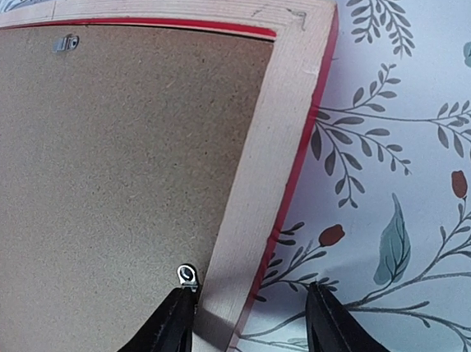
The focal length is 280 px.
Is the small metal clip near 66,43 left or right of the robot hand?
For the small metal clip near 66,43, it's left.

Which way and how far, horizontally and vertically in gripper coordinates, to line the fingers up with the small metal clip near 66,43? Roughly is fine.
Move 10 centimeters left and 9 centimeters up.

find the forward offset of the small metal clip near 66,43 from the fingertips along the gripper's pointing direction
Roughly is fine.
Estimated 8 centimeters.

